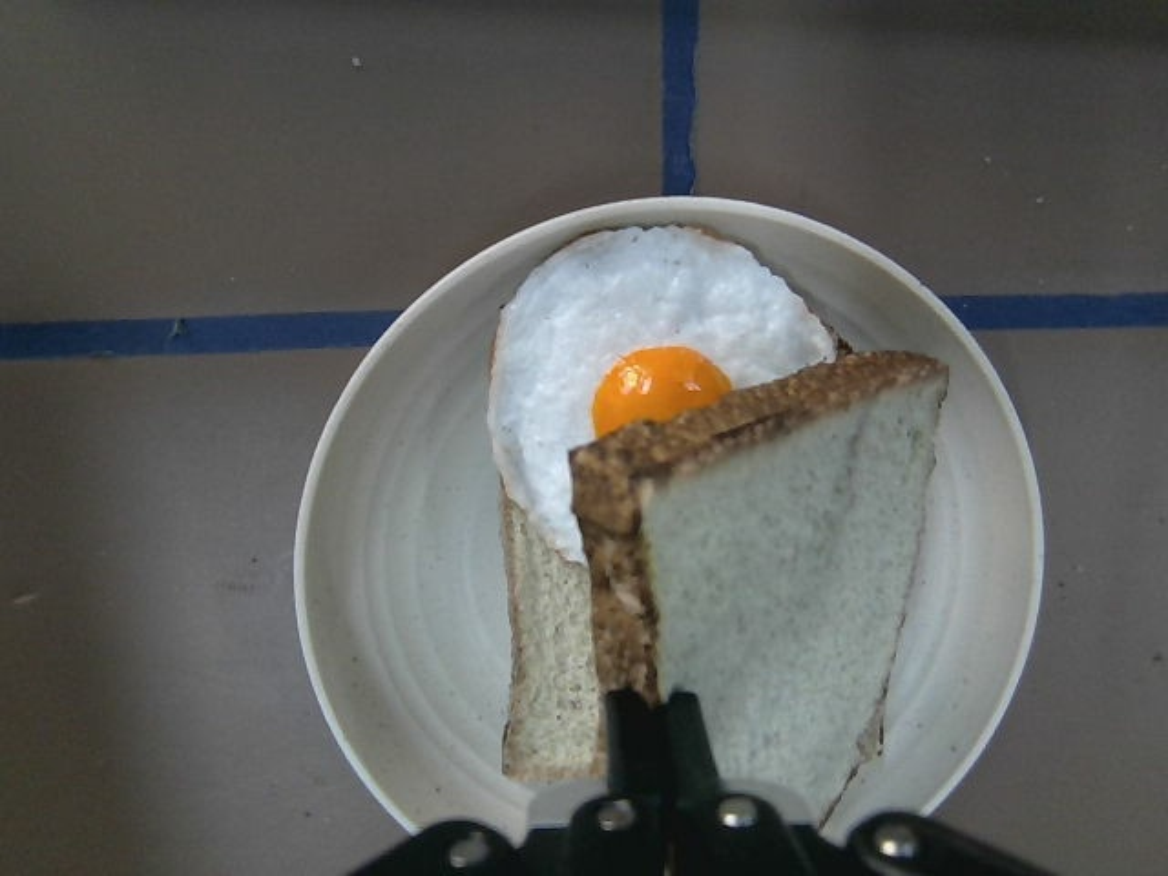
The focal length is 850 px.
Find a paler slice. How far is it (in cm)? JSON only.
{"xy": [548, 696], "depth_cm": 23.5}
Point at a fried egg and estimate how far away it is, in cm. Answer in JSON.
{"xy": [639, 358], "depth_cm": 21.0}
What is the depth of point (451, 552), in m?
0.239
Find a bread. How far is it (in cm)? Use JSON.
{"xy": [787, 548], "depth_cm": 15.2}
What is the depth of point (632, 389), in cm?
20.9
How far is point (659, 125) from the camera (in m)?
0.231
